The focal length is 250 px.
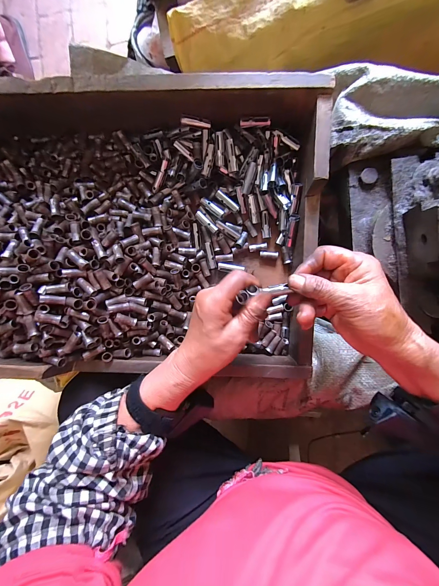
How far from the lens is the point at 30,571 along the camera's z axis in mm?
209

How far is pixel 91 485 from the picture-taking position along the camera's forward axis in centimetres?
25.5

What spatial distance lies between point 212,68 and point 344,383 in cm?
51.7

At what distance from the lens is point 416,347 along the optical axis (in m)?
0.214

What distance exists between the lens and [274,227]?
0.349m

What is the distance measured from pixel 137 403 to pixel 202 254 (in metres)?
0.202

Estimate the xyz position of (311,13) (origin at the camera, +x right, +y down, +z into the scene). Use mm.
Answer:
(136, -411, 369)

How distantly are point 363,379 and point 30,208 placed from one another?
1.594 feet

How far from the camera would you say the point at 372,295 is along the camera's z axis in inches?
8.58

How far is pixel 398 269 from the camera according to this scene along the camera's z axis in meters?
0.292

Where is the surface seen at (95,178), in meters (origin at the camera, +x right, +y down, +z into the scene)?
(-0.173, -0.160, 0.351)

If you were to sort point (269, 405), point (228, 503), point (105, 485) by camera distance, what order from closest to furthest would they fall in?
point (105, 485), point (228, 503), point (269, 405)

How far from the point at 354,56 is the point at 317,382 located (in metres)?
0.530

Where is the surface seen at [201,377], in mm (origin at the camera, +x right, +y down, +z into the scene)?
(-18, 86, 256)

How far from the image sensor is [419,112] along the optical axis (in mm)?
287

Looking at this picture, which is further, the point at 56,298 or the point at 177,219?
the point at 177,219

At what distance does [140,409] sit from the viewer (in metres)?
0.266

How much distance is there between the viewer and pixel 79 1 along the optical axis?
31.21 inches

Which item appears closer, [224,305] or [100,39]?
[224,305]

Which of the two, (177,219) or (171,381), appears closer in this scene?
(171,381)

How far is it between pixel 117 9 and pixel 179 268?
99.1cm

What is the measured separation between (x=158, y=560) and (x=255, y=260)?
347mm

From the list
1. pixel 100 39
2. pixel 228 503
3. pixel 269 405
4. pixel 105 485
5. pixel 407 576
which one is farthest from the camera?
pixel 100 39
